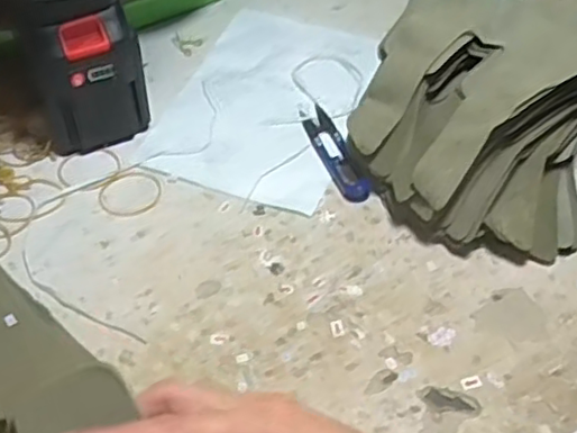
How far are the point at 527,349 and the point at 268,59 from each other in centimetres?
32.8

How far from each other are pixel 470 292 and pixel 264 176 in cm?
17.2

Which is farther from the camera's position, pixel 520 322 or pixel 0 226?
pixel 0 226

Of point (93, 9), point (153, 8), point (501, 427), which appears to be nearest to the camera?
point (501, 427)

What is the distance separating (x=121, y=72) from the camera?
518 mm

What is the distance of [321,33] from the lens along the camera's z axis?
64.7 cm

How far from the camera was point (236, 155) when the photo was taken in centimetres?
55.3

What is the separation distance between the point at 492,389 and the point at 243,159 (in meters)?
0.247

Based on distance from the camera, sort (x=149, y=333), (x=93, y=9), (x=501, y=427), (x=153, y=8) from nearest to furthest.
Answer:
(x=501, y=427) < (x=149, y=333) < (x=93, y=9) < (x=153, y=8)

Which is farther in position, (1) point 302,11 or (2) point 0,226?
(1) point 302,11

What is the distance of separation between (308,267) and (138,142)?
0.577 feet

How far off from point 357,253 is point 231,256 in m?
0.085

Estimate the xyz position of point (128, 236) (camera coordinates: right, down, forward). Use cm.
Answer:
(-11.1, 1.4, 49.9)

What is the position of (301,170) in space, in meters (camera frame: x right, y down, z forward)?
(0.009, -0.034, 0.542)

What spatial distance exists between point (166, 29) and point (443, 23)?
0.858ft

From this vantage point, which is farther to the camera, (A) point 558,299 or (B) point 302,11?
(B) point 302,11

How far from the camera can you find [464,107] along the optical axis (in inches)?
18.92

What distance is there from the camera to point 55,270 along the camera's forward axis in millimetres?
480

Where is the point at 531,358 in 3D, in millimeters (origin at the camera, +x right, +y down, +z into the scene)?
(145, 85, 433)

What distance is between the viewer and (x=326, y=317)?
456 millimetres

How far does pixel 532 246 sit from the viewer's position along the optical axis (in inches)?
18.78

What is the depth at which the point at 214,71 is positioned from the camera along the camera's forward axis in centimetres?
61.7

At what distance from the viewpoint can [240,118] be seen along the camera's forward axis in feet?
1.898
